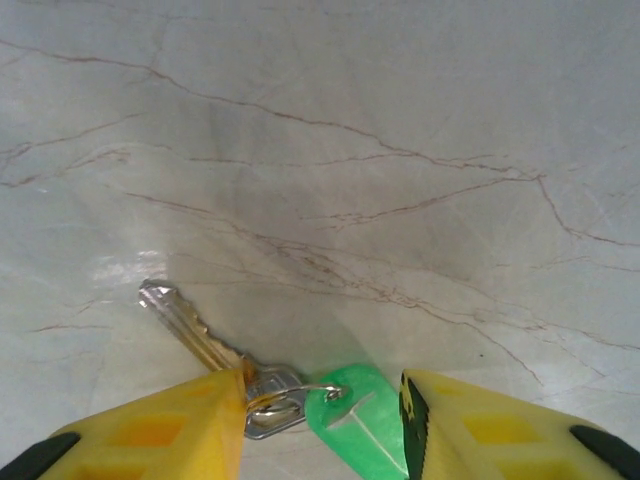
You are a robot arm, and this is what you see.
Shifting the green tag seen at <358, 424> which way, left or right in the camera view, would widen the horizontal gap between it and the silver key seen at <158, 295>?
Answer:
right
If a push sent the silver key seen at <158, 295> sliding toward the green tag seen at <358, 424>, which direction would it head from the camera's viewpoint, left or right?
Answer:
right
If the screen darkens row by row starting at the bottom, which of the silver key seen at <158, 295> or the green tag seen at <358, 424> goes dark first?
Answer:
the green tag
